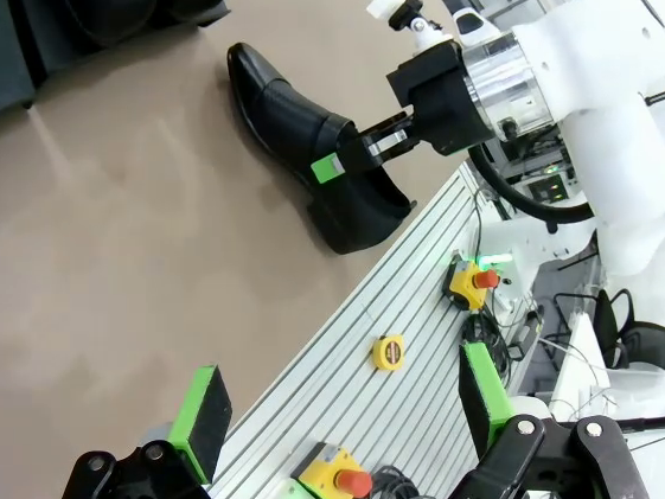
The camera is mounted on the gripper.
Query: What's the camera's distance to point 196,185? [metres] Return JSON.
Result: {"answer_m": 0.417}
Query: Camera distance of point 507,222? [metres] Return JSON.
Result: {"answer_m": 0.934}
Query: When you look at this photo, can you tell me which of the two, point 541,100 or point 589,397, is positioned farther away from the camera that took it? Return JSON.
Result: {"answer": "point 589,397"}
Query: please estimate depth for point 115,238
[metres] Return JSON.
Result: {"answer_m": 0.354}
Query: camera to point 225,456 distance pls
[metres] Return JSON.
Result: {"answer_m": 0.515}
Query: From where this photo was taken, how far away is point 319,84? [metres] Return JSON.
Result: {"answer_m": 0.560}
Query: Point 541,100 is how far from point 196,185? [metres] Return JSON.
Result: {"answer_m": 0.328}
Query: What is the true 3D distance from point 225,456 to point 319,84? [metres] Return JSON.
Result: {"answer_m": 0.516}
